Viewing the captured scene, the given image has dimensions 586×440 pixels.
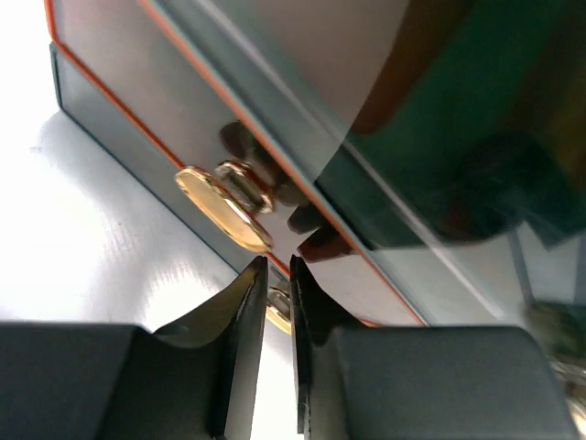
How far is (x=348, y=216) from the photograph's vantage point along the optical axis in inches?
4.17

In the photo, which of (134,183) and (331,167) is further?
(134,183)

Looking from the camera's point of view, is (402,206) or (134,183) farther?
(134,183)

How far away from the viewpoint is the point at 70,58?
13.7 cm

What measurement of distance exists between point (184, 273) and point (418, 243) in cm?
17.4

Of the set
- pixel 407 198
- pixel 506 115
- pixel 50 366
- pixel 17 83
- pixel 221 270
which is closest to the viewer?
pixel 50 366

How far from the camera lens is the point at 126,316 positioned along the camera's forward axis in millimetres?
215

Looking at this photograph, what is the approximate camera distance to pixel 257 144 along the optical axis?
0.104 metres

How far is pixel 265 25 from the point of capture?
0.233 ft

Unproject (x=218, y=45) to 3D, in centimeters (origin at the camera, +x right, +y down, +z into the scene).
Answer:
(-1.7, -4.1, 8.1)

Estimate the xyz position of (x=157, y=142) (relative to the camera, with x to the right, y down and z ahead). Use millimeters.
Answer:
(-57, -35, 152)

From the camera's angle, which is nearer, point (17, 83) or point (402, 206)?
point (402, 206)

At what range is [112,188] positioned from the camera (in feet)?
0.699

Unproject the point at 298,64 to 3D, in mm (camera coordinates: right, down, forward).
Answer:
(1, -33, 74)

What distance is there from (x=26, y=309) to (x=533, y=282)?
0.228 m

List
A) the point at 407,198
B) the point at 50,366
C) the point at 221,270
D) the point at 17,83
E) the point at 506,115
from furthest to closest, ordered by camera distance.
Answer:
the point at 221,270, the point at 17,83, the point at 407,198, the point at 506,115, the point at 50,366

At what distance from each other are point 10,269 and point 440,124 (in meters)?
0.217

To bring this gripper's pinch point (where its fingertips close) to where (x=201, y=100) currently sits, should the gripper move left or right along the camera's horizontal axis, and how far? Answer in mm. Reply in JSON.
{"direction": "left", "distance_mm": 20}

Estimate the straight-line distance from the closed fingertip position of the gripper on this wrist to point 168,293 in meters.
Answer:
0.111

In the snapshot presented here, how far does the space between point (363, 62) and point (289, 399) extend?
0.861 ft

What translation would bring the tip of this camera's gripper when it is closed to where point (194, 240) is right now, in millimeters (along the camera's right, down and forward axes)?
(-59, -6, 89)

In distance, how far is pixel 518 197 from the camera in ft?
0.234

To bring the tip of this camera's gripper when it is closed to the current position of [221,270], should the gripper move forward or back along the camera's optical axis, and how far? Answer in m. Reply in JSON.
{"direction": "forward", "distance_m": 0.098}

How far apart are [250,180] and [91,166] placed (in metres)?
0.138

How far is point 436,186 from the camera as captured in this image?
0.081m

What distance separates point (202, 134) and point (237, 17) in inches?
2.04

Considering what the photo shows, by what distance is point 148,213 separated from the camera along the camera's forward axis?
0.734ft
